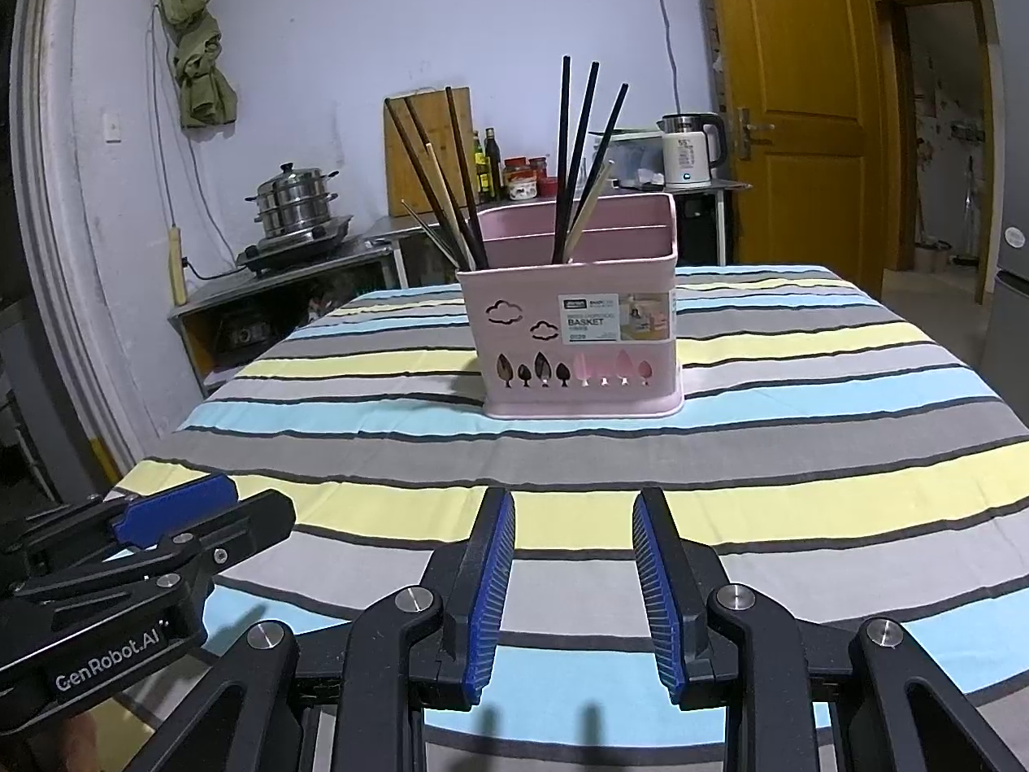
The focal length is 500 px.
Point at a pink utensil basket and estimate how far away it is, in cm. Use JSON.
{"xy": [575, 341], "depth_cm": 32.9}
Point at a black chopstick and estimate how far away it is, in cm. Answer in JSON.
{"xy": [480, 245], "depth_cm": 32.8}
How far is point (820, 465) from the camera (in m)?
0.262
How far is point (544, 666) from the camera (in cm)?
17.9
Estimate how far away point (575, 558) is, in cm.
23.2
